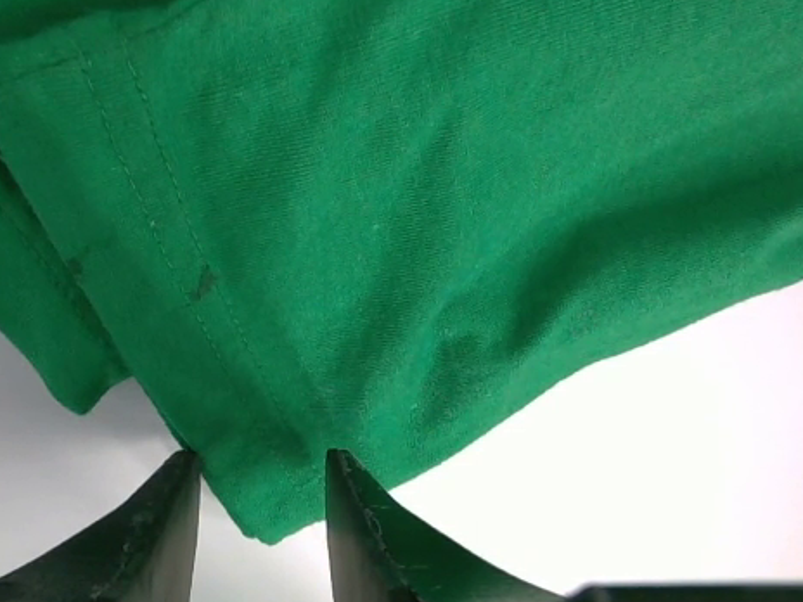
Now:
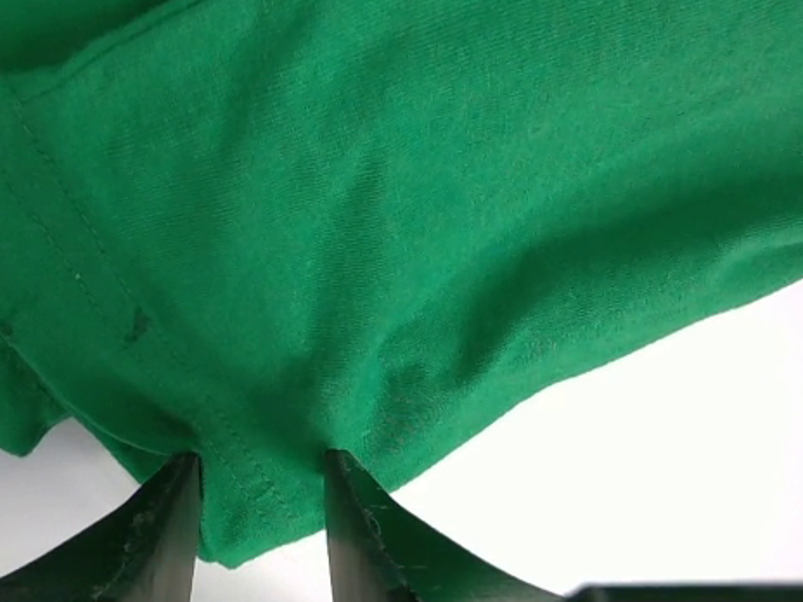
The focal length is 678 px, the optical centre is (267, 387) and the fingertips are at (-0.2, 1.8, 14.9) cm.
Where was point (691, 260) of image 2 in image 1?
[742, 237]
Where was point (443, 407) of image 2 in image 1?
[493, 379]
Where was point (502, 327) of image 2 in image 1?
[555, 300]
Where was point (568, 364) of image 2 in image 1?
[613, 340]
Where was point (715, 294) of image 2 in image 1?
[762, 274]
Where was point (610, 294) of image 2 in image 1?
[661, 270]
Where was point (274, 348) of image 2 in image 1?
[333, 315]
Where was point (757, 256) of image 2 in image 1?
[802, 237]
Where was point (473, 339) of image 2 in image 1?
[525, 311]
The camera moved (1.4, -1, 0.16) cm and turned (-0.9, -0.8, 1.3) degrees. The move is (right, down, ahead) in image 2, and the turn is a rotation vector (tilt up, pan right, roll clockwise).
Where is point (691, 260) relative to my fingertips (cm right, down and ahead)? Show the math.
In image 1: (742, 237)
Lens distortion: small
With the camera's turn undone = (742, 237) rotated by (0.9, 0.8, -1.3) degrees = (754, 213)
Disparity in x = 754 - 691 = 63 px
Pixels from centre = 754 - 267 = 487 px
Depth = (focal length × move right - pixels from centre × move ahead) / disparity = (678 × 1.4 - 487 × 0.16) / 63 = (949.2 - 77.92) / 63 = 871.28 / 63 = 13.8 cm
Right of the camera = (x - centre x) × depth / focal length = (691 - 267) × 13.8 / 678 = 8.6 cm
Down from the camera = (y - centre y) × depth / focal length = (260 - 387) × 13.8 / 678 = -2.6 cm
Offset = (right, down, depth) - fingertips = (8.6, -2.6, 13.8) - (-0.2, 1.8, 14.9) = (8.8, -4.4, -1.1) cm
Would closing now pinch that exact spot? no
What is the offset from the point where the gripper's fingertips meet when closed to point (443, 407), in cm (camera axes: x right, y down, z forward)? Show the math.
In image 1: (493, 379)
Lens distortion: small
With the camera's turn undone = (493, 379) rotated by (0.9, 0.8, -1.3) degrees = (503, 363)
Disparity in x = 503 - 443 = 60 px
Pixels from centre = 503 - 267 = 236 px
Depth = (focal length × move right - pixels from centre × move ahead) / disparity = (678 × 1.4 - 236 × 0.16) / 60 = (949.2 - 37.76) / 60 = 911.44 / 60 = 15.2 cm
Right of the camera = (x - centre x) × depth / focal length = (443 - 267) × 15.2 / 678 = 3.9 cm
Down from the camera = (y - centre y) × depth / focal length = (407 - 387) × 15.2 / 678 = 0.4 cm
Offset = (right, down, depth) - fingertips = (3.9, 0.4, 15.2) - (-0.2, 1.8, 14.9) = (4.1, -1.4, 0.3) cm
Would closing now pinch that exact spot? maybe
